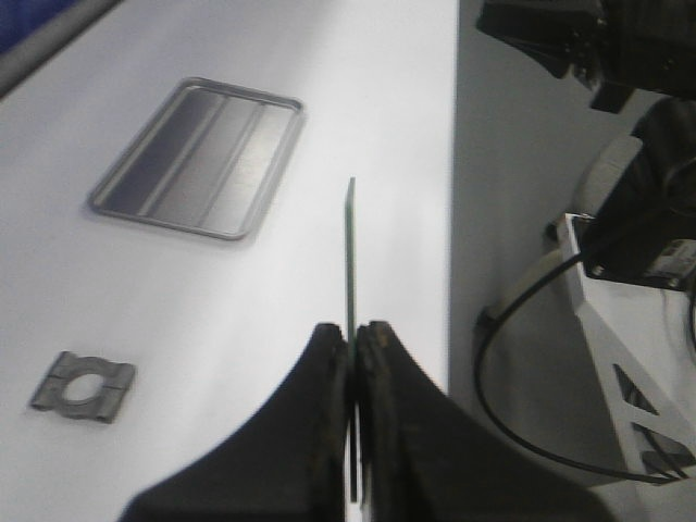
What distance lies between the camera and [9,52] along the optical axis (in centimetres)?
56.9

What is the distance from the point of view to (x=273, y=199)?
1.672 ft

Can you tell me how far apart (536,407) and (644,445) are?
0.737 meters

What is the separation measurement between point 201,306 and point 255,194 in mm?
135

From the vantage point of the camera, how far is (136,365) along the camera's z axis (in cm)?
37.4

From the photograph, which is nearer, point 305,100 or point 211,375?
point 211,375

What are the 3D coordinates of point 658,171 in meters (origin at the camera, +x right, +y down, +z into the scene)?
(0.244, -0.052, 0.424)

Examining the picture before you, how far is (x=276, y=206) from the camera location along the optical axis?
0.505 metres

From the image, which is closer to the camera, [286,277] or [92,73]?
[286,277]

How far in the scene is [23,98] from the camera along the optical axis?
1.858 ft

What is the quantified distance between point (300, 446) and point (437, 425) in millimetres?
21

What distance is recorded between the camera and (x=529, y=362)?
1.298m

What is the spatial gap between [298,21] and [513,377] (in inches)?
36.60

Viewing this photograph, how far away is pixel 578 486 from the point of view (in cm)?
6.1

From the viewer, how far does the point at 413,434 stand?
75 millimetres

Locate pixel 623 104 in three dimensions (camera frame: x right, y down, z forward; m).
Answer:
(0.169, -0.081, 0.331)

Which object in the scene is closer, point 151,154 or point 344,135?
point 151,154

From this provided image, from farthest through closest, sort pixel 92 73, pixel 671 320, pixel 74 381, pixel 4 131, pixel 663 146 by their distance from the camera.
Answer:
pixel 92 73 > pixel 4 131 > pixel 671 320 > pixel 663 146 > pixel 74 381

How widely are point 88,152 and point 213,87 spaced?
0.544 ft

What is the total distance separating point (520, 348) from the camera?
132.2cm

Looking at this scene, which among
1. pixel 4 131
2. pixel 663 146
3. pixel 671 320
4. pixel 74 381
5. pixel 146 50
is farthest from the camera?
pixel 146 50

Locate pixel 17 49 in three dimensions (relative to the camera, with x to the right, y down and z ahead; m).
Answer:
(-0.357, -0.202, 0.579)

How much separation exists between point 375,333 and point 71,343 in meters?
0.334
